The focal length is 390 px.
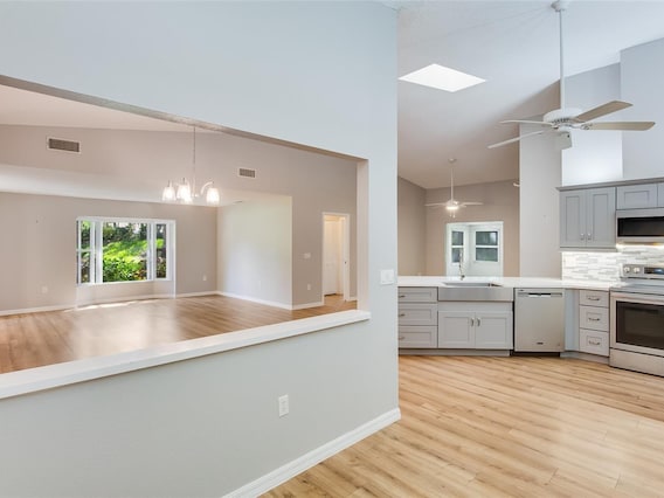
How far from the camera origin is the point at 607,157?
15.5ft

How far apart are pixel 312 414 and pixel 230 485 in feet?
2.01

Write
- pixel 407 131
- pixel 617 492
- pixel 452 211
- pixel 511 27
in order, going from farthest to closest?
pixel 452 211, pixel 407 131, pixel 511 27, pixel 617 492

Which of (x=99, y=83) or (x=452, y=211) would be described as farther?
(x=452, y=211)

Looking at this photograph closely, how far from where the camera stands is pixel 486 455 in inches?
97.6

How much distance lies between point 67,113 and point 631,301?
6.52 metres

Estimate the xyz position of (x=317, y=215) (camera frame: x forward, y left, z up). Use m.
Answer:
(8.28, 0.31, 0.71)

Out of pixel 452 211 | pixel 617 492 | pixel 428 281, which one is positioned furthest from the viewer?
pixel 452 211

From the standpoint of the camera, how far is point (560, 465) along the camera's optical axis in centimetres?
236

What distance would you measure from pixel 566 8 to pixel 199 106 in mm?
3445

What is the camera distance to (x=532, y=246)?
5.78 meters

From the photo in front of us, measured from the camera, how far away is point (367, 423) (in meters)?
2.79

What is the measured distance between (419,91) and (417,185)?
477cm

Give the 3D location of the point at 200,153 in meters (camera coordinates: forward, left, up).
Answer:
(6.38, 2.15, 1.56)

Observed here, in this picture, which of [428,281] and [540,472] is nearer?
[540,472]

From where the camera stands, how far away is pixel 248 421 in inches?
83.7

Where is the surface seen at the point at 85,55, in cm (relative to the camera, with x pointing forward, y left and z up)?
(156, 98, 77)

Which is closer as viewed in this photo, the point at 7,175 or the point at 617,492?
the point at 617,492

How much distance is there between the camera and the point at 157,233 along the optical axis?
971 centimetres

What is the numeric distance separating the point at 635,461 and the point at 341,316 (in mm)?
2031

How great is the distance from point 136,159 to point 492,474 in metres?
5.80

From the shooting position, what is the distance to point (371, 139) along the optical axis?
281cm

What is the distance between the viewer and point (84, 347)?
5.05 m
